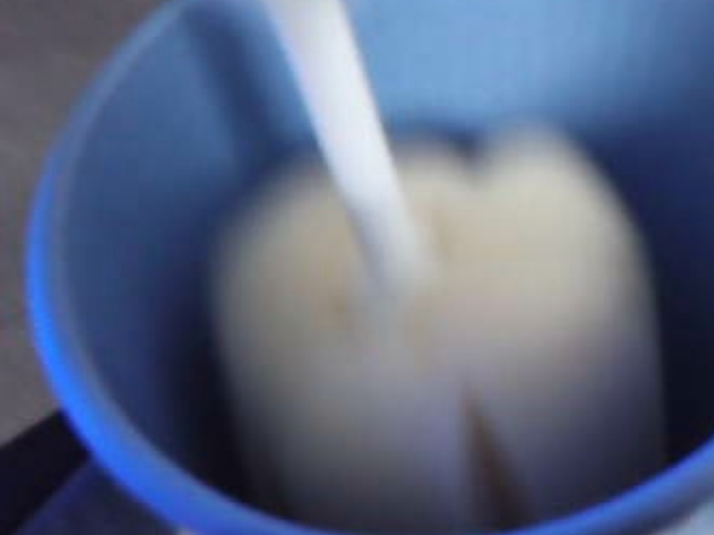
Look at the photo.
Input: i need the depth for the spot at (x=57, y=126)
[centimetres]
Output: 18.5 cm
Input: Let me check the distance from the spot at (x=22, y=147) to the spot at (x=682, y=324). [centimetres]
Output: 12.2 cm
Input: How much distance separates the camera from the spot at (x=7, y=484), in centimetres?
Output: 9.5 cm
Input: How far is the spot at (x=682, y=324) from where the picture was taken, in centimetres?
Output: 12.2 cm
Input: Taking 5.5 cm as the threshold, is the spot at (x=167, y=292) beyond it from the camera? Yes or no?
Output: yes
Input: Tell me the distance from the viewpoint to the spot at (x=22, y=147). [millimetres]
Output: 182 mm
